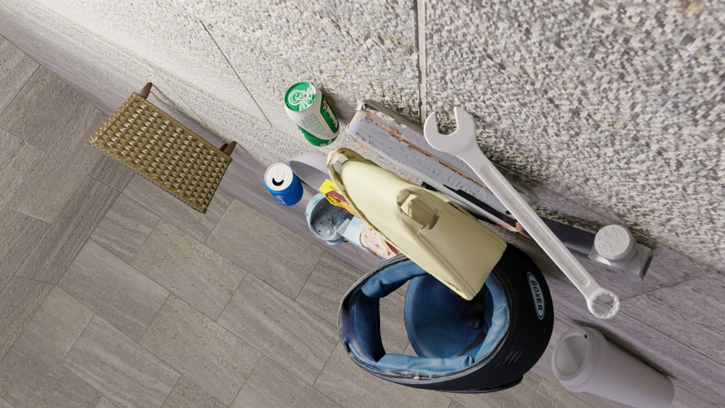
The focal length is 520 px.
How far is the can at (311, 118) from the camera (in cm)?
70.0
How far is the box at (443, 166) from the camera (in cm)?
56.8
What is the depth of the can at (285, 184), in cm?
131.2
